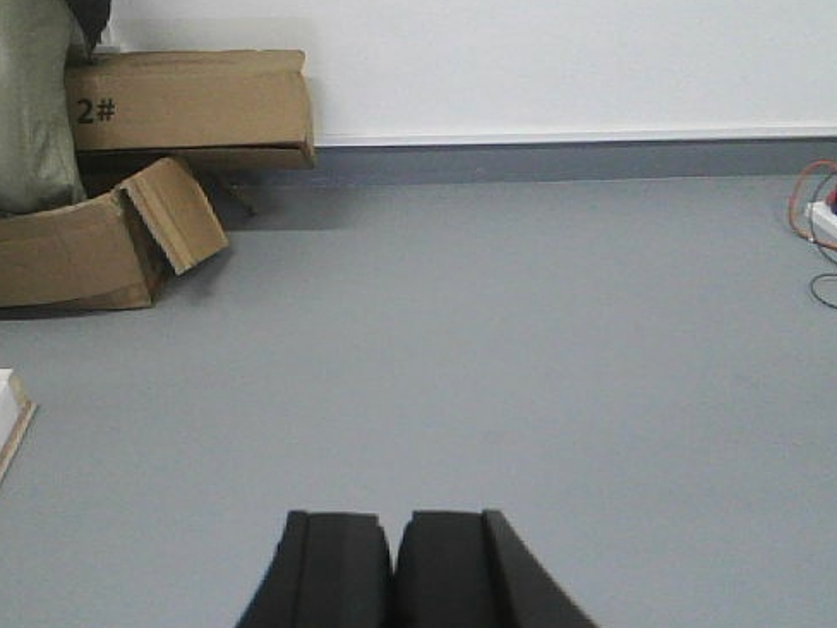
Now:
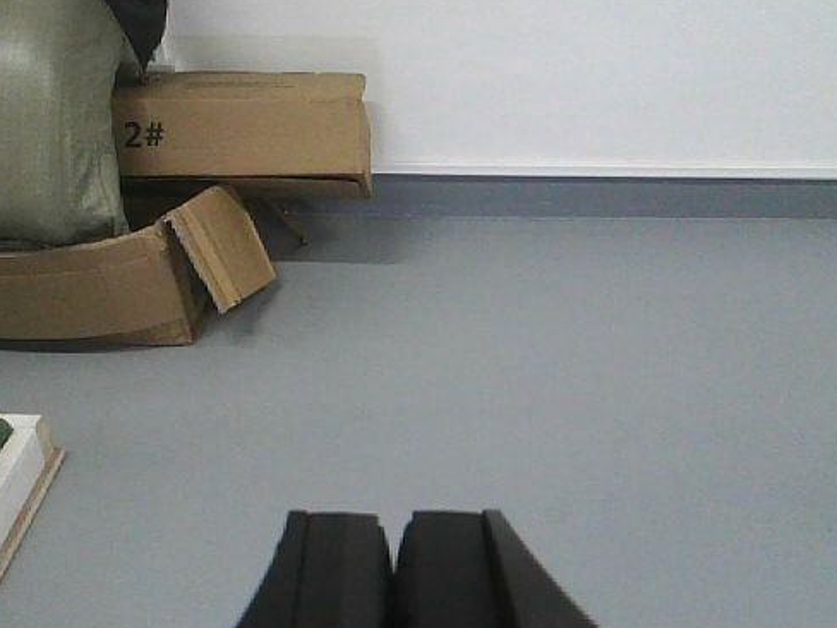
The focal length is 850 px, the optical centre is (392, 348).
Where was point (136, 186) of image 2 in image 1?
[90, 160]
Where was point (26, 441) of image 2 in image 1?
[0, 393]
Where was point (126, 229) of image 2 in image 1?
[83, 196]
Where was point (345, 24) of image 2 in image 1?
[283, 4]
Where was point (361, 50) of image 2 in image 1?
[299, 28]
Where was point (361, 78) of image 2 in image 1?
[299, 53]
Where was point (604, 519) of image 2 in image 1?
[537, 436]
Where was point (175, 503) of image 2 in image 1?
[144, 444]
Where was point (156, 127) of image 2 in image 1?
[107, 104]
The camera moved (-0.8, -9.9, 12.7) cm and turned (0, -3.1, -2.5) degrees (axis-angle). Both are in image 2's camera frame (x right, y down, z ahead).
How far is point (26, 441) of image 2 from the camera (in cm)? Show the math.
In image 1: (0, 393)
Lens distortion: small
With the camera's turn undone = (0, 393) rotated by (0, 3.1, 2.5) degrees = (53, 376)
Parallax in y = 376 - 441 = -65 px
Pixels from centre = 376 - 348 = 28 px
Depth = (focal length · move down - pixels from centre · move ahead) / parallax = (850 · (-9.9) - 28 · 12.7) / (-65) = (-8415 - 355.6) / (-65) = -8770.6 / (-65) = 134.9 cm
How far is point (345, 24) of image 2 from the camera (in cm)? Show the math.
In image 1: (283, 4)
Lens distortion: small
With the camera's turn undone = (283, 4) rotated by (0, 3.1, 2.5) degrees = (344, 2)
Parallax in y = 2 - 24 = -22 px
Pixels from centre = 2 - 348 = -346 px
Depth = (focal length · move down - pixels from centre · move ahead) / parallax = (850 · (-9.9) - (-346) · 12.7) / (-22) = (-8415 - (-4394.2)) / (-22) = -4020.8 / (-22) = 182.8 cm
